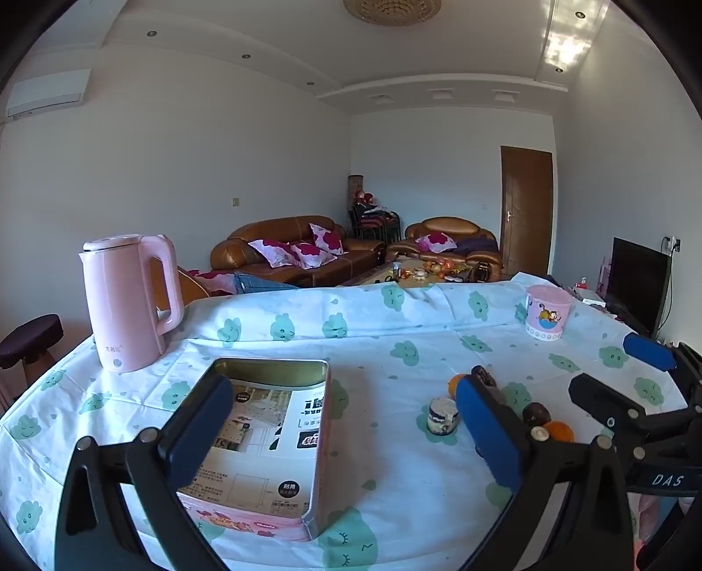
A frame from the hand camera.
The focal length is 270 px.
> If you measured straight from the point at (352,368) to the point at (196,154) with a ruler, what would you get in m? Roughly is fine. Digits only.
2.6
> If you measured straight from the point at (336,240) to the point at (303,201) with a ruler, what would you get in m? Roughly is fine. Digits only.
0.8
> If you measured straight from the point at (352,494) to the point at (307,280) with a ruler, what would you get in m? Roughly is fine. Digits only.
2.1
> What's the distance from my viewpoint to the point at (196,154) in m? Roughly is fine. Digits only.
2.0
> Measure how much further back the point at (352,368) is relative to the point at (352,494). Give it in m. Roughly is fine. Digits only.
0.2
> Distance of the point at (336,240) from the lens in m? Roughly is fine. Digits only.
3.3
> Check whether the distance from the camera to the point at (307,280) exceeds 5 meters.
No.
